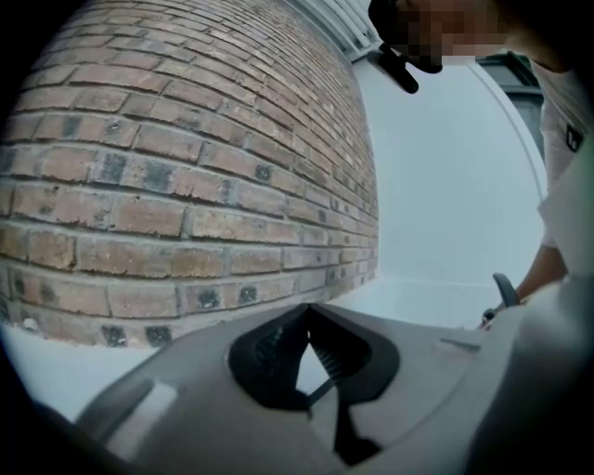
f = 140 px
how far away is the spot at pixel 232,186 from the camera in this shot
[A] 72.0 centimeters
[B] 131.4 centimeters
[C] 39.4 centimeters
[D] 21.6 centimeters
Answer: D
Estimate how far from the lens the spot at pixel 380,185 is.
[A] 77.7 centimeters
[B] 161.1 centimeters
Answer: A
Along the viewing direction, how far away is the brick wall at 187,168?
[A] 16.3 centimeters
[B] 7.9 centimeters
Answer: A
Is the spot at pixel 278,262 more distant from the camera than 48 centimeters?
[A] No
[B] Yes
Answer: A
